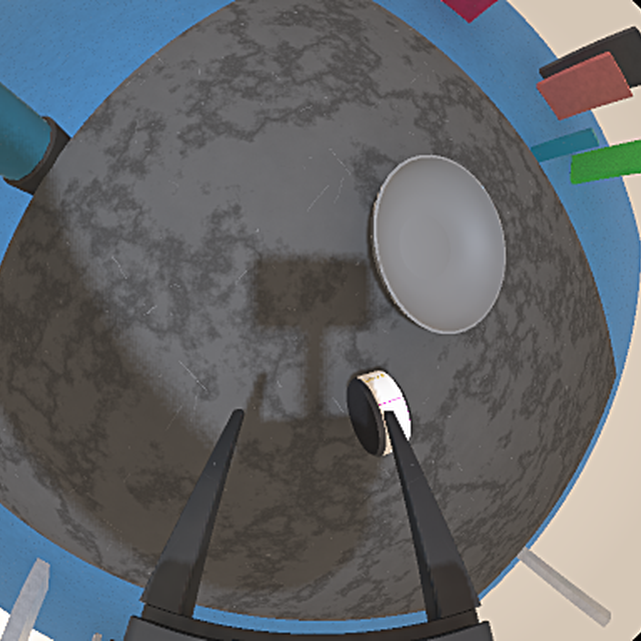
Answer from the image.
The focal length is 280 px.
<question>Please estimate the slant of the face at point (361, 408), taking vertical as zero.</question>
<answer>0°</answer>
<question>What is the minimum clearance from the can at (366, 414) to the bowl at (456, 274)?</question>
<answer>2.2 inches</answer>
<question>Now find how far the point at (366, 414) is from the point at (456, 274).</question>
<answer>8.2 inches</answer>
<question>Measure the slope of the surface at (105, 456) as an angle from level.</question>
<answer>0°</answer>
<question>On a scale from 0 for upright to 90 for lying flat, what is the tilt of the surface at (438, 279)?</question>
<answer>85°</answer>
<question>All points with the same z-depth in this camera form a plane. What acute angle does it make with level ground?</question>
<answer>18°</answer>
